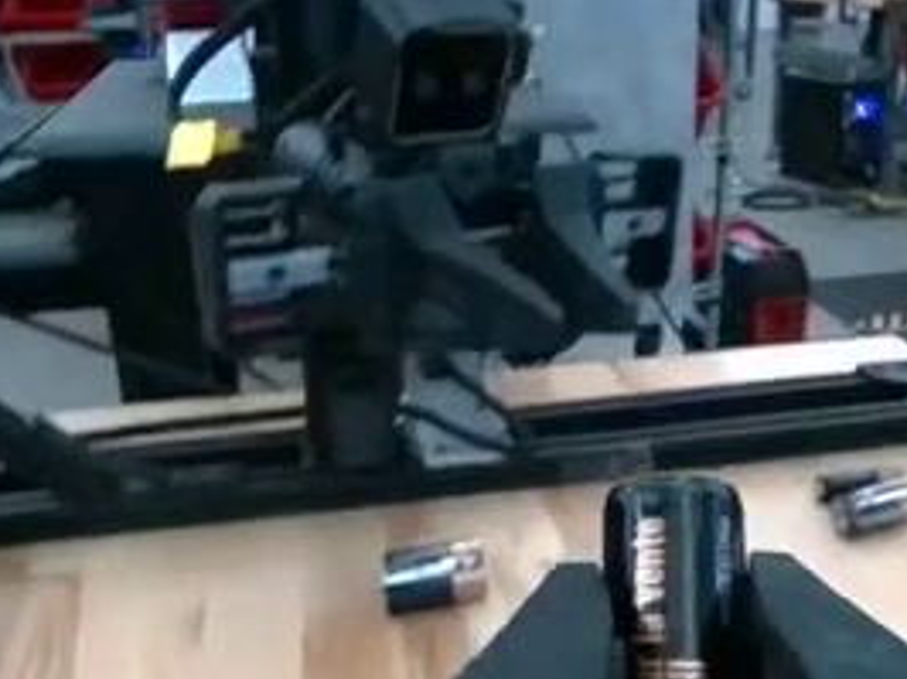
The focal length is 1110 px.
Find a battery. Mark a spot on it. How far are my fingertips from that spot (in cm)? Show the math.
Where the fingertips would meet: pixel (649, 614), depth: about 10.9 cm
Battery: pixel (434, 571), depth: about 51.5 cm
Ahead = object depth - fingertip depth = 51.5 - 10.9 = 40.6 cm
Right of the fingertips: about -6.0 cm
Down from the fingertips: about 4.9 cm
Straight-line distance = sqrt(ahead^2 + right^2 + down^2) = sqrt(40.6^2 + (-6.0)^2 + 4.9^2) = 41.3 cm
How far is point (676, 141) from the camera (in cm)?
227.6
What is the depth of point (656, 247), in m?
0.440
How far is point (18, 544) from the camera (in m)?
0.572
